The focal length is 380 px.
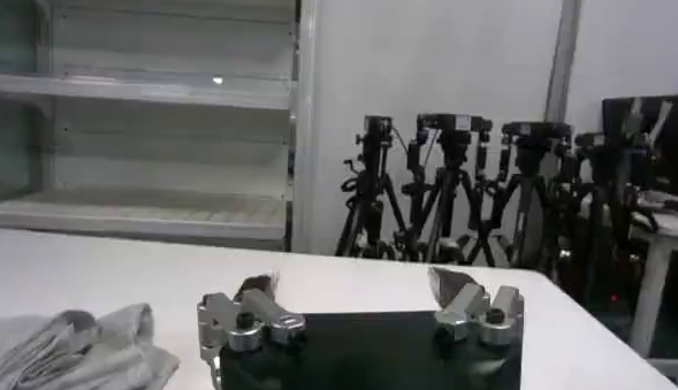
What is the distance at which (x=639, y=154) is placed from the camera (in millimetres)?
1139

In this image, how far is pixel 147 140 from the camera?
1399mm

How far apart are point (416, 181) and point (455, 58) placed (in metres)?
0.72

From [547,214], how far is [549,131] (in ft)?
0.86

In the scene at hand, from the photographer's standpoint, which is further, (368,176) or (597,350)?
(368,176)

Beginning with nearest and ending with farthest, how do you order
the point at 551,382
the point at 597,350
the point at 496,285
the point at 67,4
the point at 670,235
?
the point at 551,382 → the point at 597,350 → the point at 496,285 → the point at 670,235 → the point at 67,4

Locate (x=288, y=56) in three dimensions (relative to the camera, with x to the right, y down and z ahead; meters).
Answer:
(-0.186, -0.507, 1.411)

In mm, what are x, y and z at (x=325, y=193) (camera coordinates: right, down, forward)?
(-57, -4, 1610)

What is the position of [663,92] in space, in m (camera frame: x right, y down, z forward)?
(1.464, -0.461, 1.668)

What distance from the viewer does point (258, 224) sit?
1092 millimetres

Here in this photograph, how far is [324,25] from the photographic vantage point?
1541mm

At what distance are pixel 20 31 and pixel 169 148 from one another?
0.58m

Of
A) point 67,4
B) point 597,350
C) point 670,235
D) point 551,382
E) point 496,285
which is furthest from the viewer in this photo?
point 67,4

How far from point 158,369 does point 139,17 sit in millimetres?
1381

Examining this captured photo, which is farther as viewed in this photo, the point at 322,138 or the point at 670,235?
the point at 322,138

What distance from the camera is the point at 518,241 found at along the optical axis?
1.20 metres

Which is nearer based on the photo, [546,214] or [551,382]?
[551,382]

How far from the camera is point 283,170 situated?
1.43 meters

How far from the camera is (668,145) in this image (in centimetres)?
132.3

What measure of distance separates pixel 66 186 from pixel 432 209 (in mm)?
1321

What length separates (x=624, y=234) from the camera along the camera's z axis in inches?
44.44

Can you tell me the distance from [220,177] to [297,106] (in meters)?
0.60

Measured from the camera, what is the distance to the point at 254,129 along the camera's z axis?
4.614 feet
